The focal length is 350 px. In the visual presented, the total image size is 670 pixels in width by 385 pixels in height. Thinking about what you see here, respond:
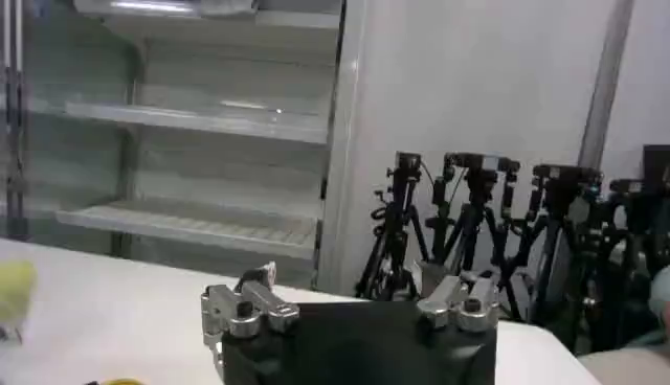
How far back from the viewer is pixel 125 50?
1.400m

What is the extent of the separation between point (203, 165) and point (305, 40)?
26.75 inches

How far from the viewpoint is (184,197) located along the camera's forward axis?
1506 millimetres

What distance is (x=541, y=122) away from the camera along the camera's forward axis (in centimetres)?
151.1

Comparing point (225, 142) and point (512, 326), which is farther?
point (225, 142)

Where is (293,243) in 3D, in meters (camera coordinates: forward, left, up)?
(1.100, 0.144, -0.140)

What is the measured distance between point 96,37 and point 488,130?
160.1 centimetres

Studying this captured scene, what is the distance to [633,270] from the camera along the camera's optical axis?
106.7 centimetres

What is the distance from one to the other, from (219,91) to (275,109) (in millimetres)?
256

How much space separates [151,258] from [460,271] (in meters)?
1.269

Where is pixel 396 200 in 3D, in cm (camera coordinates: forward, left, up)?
(118.1, -19.4, -0.5)

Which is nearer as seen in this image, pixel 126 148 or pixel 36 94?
pixel 36 94

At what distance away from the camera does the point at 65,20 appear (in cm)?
112.8

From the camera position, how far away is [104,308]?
19.08 inches

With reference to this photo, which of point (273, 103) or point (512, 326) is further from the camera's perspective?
point (273, 103)

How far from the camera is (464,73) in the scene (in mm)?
1505

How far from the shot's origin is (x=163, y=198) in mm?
1511

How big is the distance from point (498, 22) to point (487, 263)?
1019mm

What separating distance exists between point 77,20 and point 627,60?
2.128 m

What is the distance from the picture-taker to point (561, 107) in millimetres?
1497

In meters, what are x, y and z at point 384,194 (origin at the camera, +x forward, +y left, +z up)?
(1.545, -0.203, 0.022)

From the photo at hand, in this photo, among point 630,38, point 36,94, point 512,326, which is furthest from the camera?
point 630,38

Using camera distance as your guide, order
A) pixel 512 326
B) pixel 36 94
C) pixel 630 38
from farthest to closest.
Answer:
1. pixel 630 38
2. pixel 36 94
3. pixel 512 326
